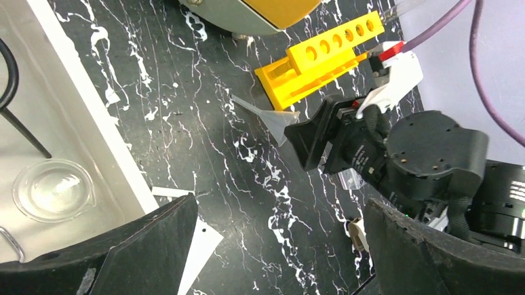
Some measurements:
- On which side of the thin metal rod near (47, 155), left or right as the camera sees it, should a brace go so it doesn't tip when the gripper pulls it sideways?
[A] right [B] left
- A
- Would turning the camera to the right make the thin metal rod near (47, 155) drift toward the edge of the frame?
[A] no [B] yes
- B
